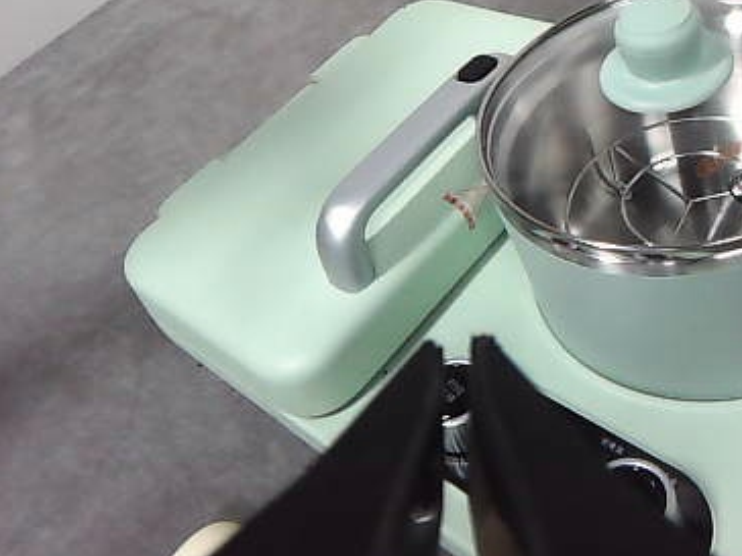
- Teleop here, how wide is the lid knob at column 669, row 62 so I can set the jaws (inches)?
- roughly 1.6 in
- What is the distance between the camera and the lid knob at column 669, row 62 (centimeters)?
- roughly 32.6 cm
